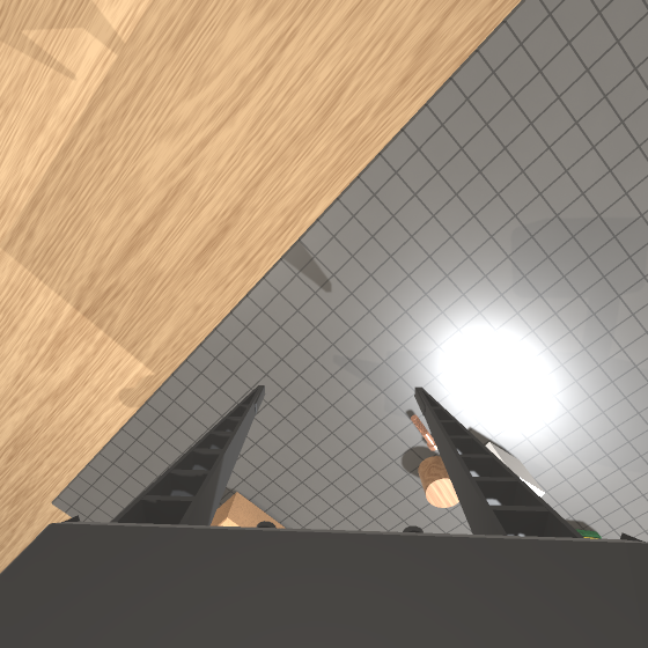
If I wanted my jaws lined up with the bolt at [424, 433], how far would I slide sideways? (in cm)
right: 7.0 cm
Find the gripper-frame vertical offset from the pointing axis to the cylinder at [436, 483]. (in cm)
down: 10.6 cm
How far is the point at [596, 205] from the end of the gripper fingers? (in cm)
20.7 cm
